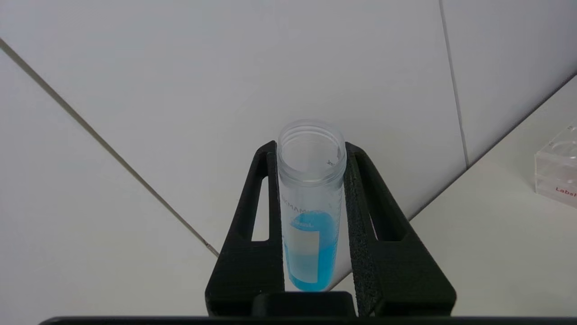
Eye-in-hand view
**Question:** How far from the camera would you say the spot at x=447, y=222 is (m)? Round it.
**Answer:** 0.45 m

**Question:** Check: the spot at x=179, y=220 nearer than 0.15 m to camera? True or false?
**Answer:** False

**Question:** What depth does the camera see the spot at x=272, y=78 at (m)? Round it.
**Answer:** 0.30 m

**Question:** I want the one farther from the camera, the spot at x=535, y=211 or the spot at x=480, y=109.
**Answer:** The spot at x=480, y=109

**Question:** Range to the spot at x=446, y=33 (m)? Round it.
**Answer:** 0.38 m

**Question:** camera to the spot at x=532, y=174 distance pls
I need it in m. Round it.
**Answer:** 0.42 m

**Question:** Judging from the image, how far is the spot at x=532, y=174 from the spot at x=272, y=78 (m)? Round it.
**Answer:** 0.41 m

